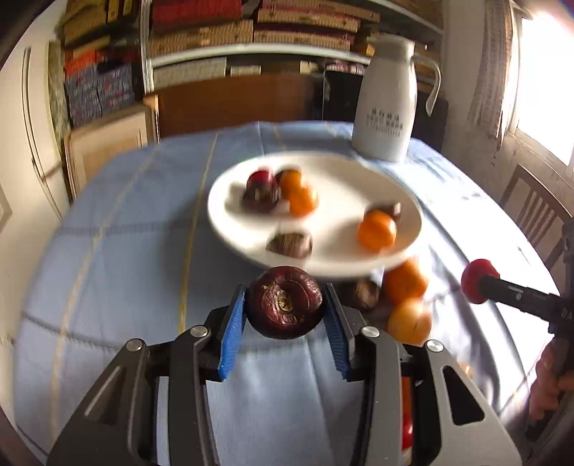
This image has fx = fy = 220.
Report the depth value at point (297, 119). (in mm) Measured from the camera, point (297, 119) is 1084 millimetres away.
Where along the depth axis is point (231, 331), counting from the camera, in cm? From the lens, point (231, 331) is about 7.9 centimetres away.
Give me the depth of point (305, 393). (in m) Along the camera's viewing axis, point (305, 393) is 0.131 metres out.
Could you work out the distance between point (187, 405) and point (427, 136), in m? The distance from point (187, 405) to point (427, 136) is 1.632 metres.
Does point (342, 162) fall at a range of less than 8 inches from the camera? No
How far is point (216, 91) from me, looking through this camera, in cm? From where the picture was taken, point (216, 91) is about 90.1 centimetres away.
